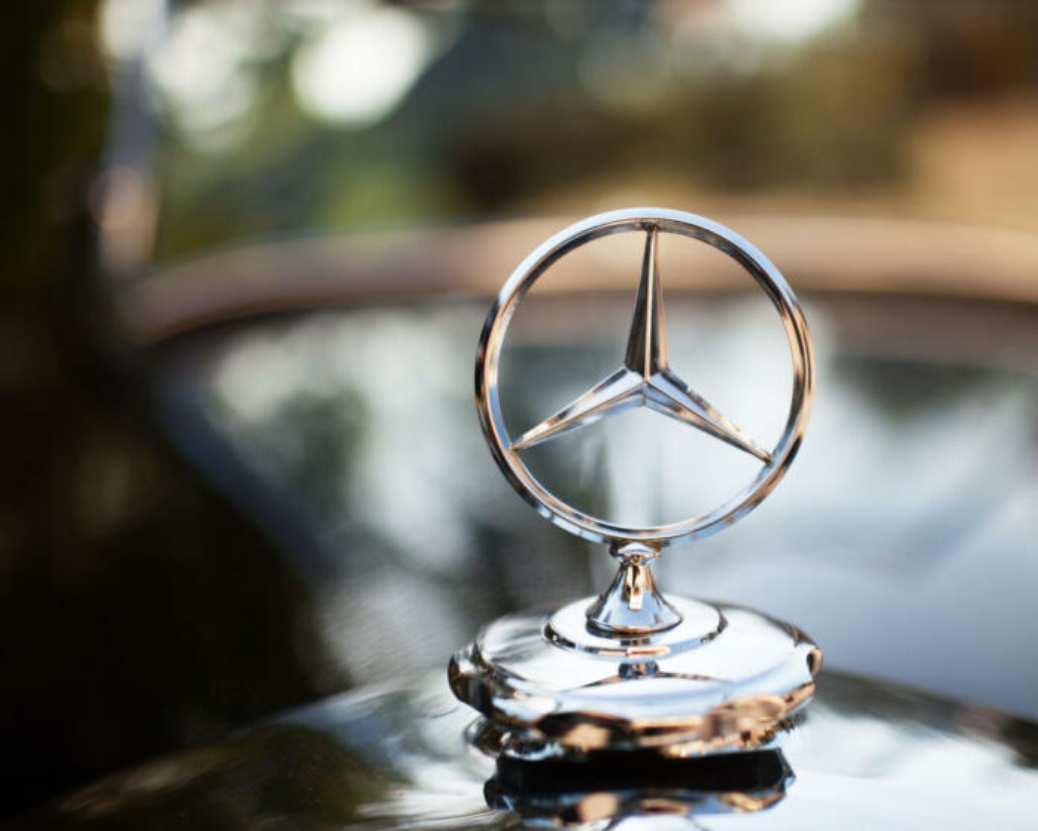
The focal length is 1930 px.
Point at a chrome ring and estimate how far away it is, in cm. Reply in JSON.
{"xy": [539, 270], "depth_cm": 44.1}
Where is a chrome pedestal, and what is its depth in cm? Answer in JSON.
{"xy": [637, 678], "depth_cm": 42.7}
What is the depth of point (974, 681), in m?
0.59
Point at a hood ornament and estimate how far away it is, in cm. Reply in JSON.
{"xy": [633, 625], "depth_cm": 44.3}
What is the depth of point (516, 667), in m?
0.44
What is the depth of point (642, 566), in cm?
44.9
